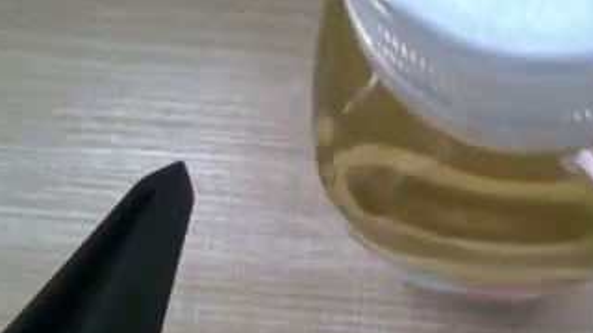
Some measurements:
### How far apart are the spot at pixel (312, 215) and the spot at pixel (91, 43) in real space, point to point?
A. 30 mm
B. 64 mm
C. 132 mm
C.

### Tell which is farther away: the spot at pixel (251, 261) or the spot at pixel (21, 32).
A. the spot at pixel (251, 261)
B. the spot at pixel (21, 32)
B.

### The spot at pixel (91, 43) — depth?
A. 595 mm
B. 294 mm
C. 2437 mm
D. 1204 mm
B.

### Which is at less depth: the spot at pixel (67, 102) or the spot at pixel (312, 215)?
A. the spot at pixel (67, 102)
B. the spot at pixel (312, 215)
B.

### How much is the distance from the spot at pixel (165, 15) to the spot at pixel (21, 32)?
A. 70 mm
B. 32 mm
A.

### depth from camera for the spot at pixel (165, 15)
A. 146 mm
B. 571 mm
C. 289 mm
C.

### I'm wondering how far the spot at pixel (99, 115) is from the spot at pixel (251, 261).
A. 359 mm
B. 150 mm
C. 232 mm
D. 97 mm
D.

### How far is the spot at pixel (99, 115) from me, looking through this camera?
A. 282 mm
B. 198 mm
A.

